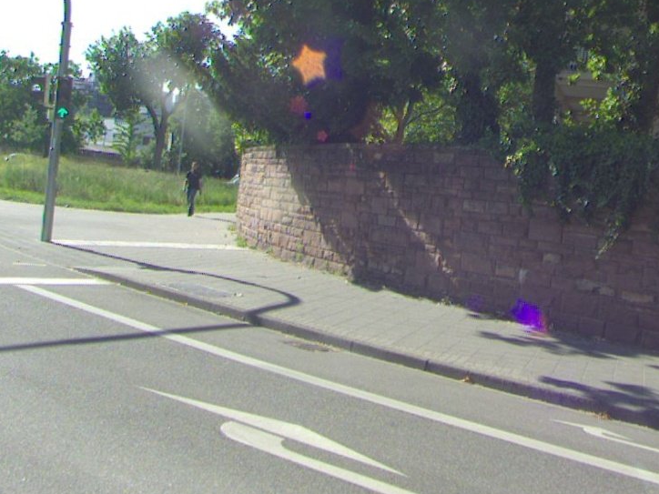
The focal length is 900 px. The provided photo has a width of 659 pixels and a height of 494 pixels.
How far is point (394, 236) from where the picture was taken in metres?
15.1

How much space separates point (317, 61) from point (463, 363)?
824cm

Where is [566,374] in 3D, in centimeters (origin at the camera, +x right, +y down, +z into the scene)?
(245, 126, 919)

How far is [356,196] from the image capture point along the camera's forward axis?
16215mm

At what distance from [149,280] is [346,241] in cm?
437

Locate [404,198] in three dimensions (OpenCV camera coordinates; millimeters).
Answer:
(1265, -774, 14912)

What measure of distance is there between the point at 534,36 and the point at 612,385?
547 cm

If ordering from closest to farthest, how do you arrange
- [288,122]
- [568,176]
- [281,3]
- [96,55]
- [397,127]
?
[568,176] → [288,122] → [281,3] → [397,127] → [96,55]

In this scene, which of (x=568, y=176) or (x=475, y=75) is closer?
(x=568, y=176)

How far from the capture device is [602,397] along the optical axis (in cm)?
830

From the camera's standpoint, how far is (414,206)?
14.5m

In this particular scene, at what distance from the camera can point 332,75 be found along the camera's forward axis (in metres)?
16.8

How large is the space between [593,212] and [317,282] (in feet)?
16.6

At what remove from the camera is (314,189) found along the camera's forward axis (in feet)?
58.4

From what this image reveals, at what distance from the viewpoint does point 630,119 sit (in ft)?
58.0

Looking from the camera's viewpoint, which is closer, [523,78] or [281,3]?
[523,78]

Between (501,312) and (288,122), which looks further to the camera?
(288,122)

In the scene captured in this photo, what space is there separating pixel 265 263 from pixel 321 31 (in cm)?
445

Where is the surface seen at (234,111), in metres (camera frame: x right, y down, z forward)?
(-1.92, -2.65, 18.28)

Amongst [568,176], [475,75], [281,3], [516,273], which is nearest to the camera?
[568,176]

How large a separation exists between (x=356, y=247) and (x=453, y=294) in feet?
9.46

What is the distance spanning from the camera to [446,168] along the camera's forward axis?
14013 millimetres

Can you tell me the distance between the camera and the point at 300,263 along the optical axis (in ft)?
59.7
